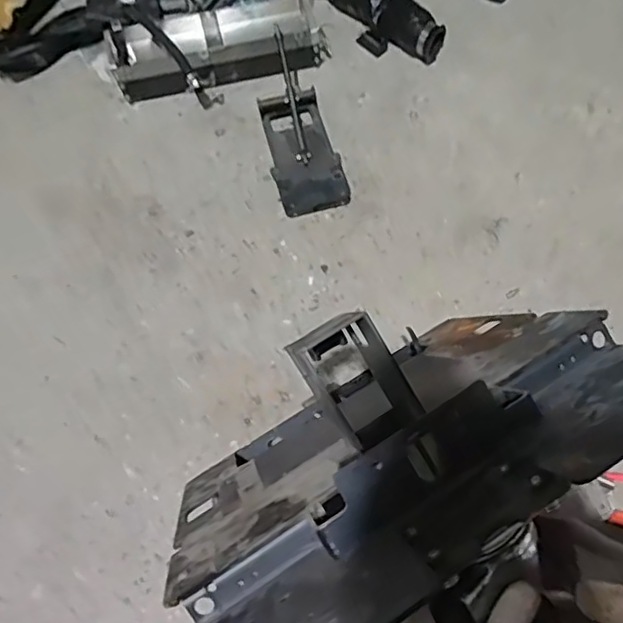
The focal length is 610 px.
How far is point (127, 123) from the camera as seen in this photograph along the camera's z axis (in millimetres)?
1098

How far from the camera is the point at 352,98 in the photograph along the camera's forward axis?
1080 mm

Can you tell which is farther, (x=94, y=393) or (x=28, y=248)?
(x=28, y=248)

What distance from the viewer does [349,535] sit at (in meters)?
0.406

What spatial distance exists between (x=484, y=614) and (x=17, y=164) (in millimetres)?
1034

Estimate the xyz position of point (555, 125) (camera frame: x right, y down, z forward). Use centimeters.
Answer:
(42.9, -32.1, 104.8)

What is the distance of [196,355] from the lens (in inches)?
36.73

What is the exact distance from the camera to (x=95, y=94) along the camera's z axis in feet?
3.691

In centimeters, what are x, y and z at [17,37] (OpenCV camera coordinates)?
(-49.6, -46.4, 114.4)

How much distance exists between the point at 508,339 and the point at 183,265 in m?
0.568

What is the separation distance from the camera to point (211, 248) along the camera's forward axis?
3.288 ft

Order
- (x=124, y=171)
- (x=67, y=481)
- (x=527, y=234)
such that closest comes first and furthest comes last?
(x=67, y=481)
(x=527, y=234)
(x=124, y=171)

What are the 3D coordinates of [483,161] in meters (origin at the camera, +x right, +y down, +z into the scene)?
(0.296, -0.251, 1.028)

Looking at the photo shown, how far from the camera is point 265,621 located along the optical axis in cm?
38.2

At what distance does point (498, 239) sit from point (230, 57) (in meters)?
0.537

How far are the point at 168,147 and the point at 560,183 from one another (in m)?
0.660

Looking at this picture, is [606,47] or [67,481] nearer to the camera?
[67,481]

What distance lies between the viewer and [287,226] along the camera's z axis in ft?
3.290

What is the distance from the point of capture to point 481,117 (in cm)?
106.3

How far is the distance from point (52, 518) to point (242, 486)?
0.366 metres

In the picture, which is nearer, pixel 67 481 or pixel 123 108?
pixel 67 481

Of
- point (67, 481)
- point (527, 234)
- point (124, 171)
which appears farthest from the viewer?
point (124, 171)

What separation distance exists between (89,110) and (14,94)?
0.135m
